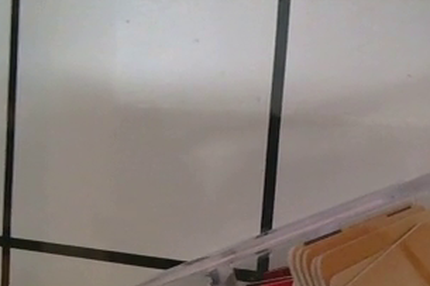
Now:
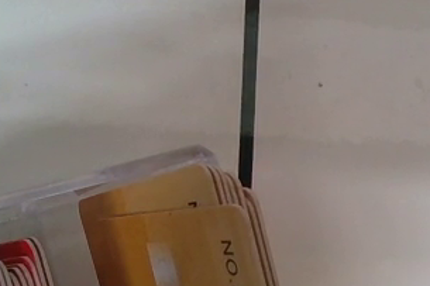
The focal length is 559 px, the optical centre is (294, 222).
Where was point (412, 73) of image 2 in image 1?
out of view
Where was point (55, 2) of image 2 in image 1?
out of view
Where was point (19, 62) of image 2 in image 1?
[404, 55]
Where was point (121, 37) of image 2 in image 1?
out of view
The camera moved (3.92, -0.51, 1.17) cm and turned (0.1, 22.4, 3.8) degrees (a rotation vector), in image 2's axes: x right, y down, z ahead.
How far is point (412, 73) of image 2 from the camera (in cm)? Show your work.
Match in image 1: out of view, so can't triangulate
Depth by eye ≈ 16.2 cm
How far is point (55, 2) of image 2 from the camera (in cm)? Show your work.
Match in image 1: out of view, so can't triangulate
Depth by eye ≈ 14.9 cm
